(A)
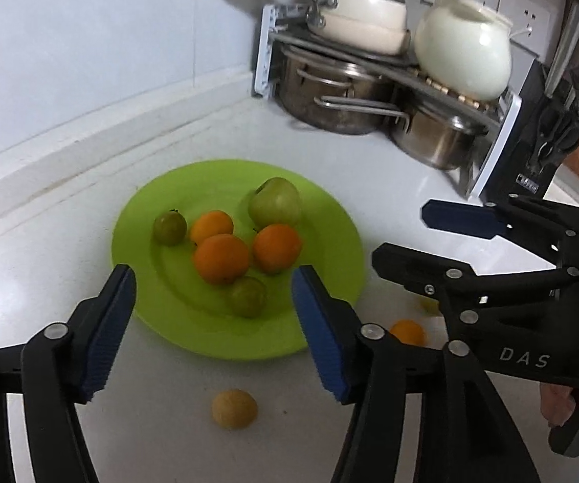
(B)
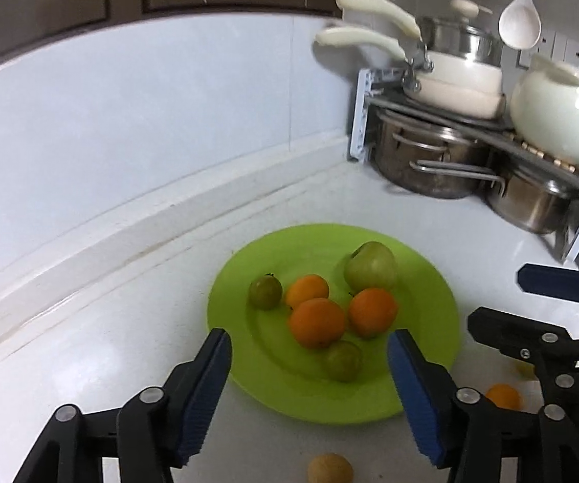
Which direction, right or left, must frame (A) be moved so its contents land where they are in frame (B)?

Right.

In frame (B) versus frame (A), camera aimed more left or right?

Left.

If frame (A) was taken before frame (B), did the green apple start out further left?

Yes.

